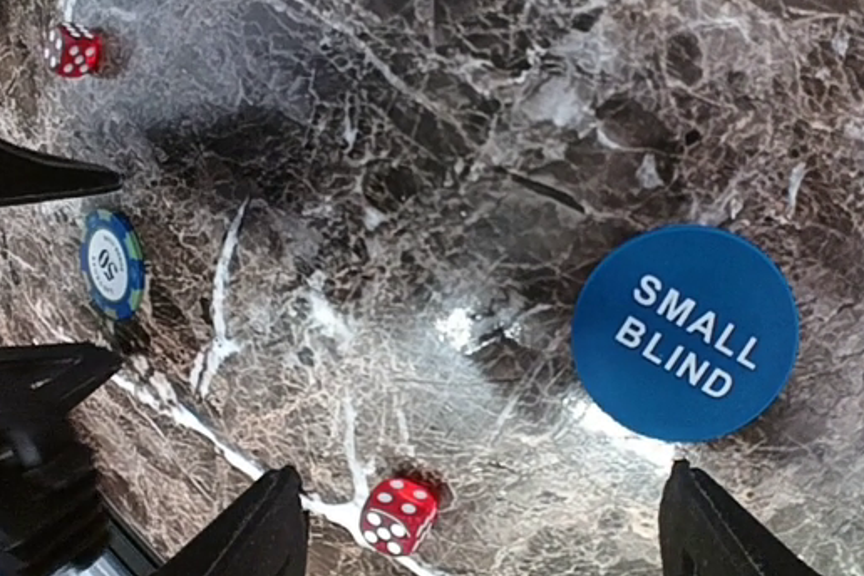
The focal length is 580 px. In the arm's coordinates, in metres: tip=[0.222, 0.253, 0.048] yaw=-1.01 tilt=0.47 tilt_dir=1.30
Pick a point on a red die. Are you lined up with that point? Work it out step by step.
Red die: at (399, 516)
Going straight down, the gripper lands at: (535, 416)
Gap right in the image ≈ -0.031 m
Gap up in the image ≈ -0.028 m
Image right, in the arm's axes = (cos(yaw), sin(yaw)) = (cos(-1.01), sin(-1.01)) = (0.532, -0.847)
Image up, in the arm's axes = (-sin(yaw), cos(yaw)) = (0.847, 0.532)
Move = gap right · image right + gap up · image up = -0.031 · (0.532, -0.847) + (-0.028) · (0.847, 0.532) = (-0.040, 0.011) m
Target = tip + move = (0.222, 0.253) + (-0.040, 0.011) = (0.182, 0.264) m
Distance to move = √((-0.040)² + 0.011²) = 0.041 m
Lined up (within 0.02 m)? 0.041 ≥ 0.02, so no
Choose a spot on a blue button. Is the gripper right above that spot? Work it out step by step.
Blue button: at (685, 324)
Going straight down, the gripper lands at: (535, 416)
Gap right in the image ≈ 0.033 m
Gap up in the image ≈ 0.026 m
Image right, in the arm's axes = (cos(yaw), sin(yaw)) = (cos(-1.01), sin(-1.01)) = (0.532, -0.847)
Image up, in the arm's axes = (-sin(yaw), cos(yaw)) = (0.847, 0.532)
Move = gap right · image right + gap up · image up = 0.033 · (0.532, -0.847) + 0.026 · (0.847, 0.532) = (0.040, -0.014) m
Target = tip + move = (0.222, 0.253) + (0.040, -0.014) = (0.262, 0.239) m
Distance to move = √(0.040² + (-0.014)²) = 0.042 m
Lined up (within 0.02 m)? 0.042 ≥ 0.02, so no
